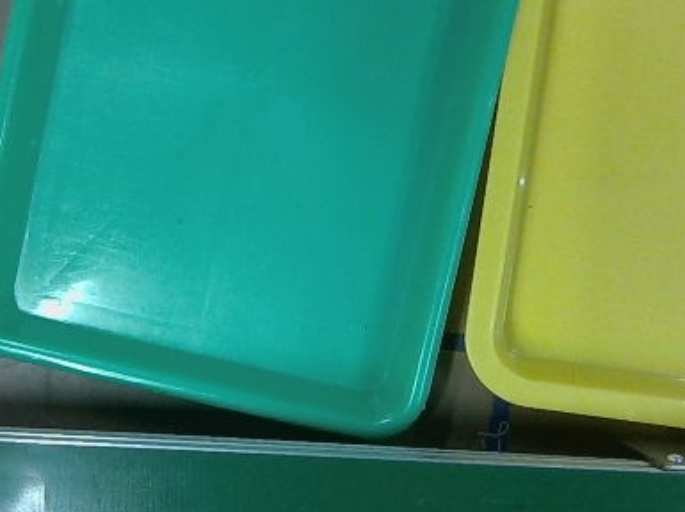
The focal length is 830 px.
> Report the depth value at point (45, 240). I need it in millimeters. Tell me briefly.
The scene depth at point (45, 240) is 445 millimeters.
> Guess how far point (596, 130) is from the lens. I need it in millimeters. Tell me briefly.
The image puts point (596, 130) at a depth of 450 millimeters.
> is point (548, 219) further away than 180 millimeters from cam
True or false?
True
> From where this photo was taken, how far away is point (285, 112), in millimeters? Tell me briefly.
The z-distance from the camera to point (285, 112) is 448 millimeters.
